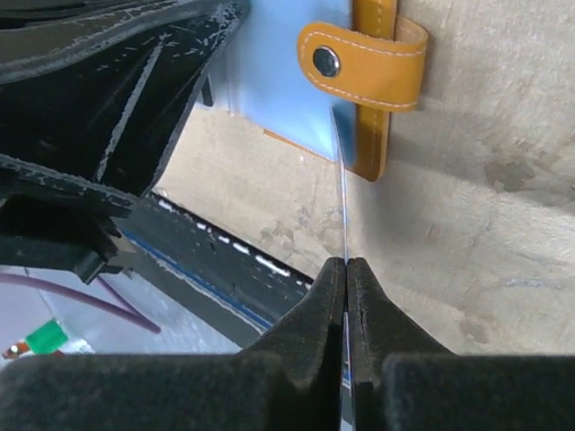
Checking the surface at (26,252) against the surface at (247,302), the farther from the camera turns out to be the surface at (247,302).
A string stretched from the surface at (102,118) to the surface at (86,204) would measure 3 cm.
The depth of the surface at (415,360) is 3 cm.
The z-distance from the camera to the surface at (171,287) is 41 cm.
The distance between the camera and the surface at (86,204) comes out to 16 cm.
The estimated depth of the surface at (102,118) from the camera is 16 cm.
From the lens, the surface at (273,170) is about 23 cm away.
